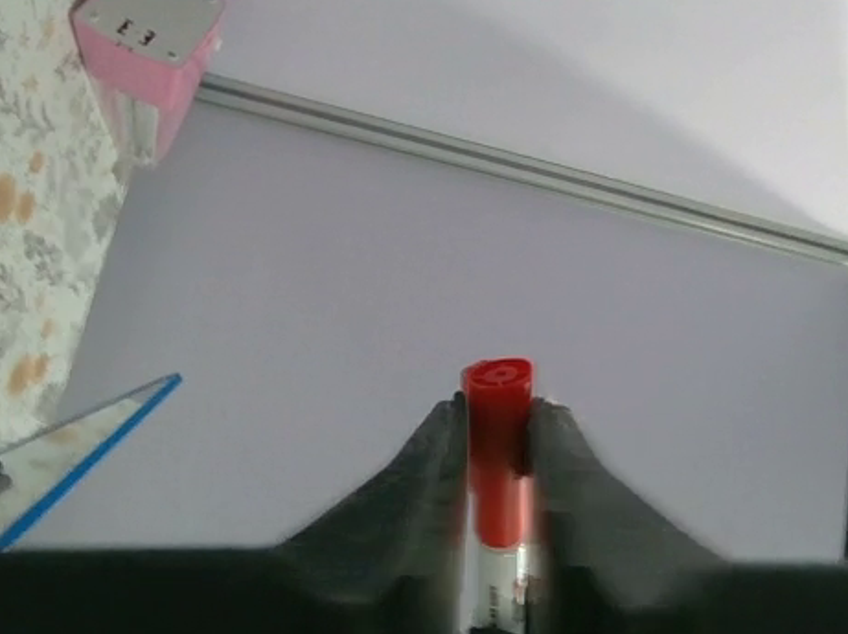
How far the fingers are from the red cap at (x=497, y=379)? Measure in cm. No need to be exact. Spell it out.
Two centimetres

